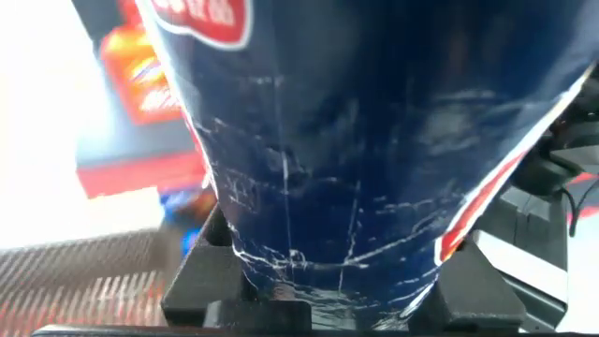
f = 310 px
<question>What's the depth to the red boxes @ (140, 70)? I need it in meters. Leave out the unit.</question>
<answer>0.349</answer>
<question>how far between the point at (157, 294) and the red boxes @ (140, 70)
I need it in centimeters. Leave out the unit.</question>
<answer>27.2</answer>
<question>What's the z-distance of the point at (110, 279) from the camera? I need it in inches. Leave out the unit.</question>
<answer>15.1</answer>
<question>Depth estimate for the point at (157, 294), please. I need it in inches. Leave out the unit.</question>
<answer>15.2</answer>
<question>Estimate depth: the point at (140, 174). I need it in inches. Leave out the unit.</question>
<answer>14.4</answer>
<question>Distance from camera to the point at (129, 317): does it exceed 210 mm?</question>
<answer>Yes</answer>
